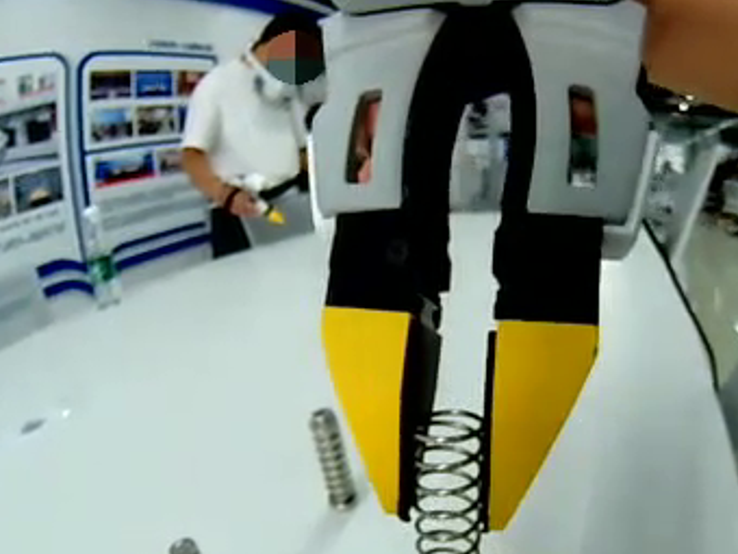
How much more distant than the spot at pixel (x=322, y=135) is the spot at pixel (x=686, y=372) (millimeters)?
204 mm
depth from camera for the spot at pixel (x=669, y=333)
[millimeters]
402 mm
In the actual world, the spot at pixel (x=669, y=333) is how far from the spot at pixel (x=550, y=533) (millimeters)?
320 mm
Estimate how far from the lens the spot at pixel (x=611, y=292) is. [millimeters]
563 mm
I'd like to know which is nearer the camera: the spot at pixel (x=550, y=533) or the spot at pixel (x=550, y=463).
the spot at pixel (x=550, y=533)
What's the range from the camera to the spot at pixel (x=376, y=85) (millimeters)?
109 mm
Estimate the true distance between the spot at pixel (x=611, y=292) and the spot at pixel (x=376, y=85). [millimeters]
561 mm
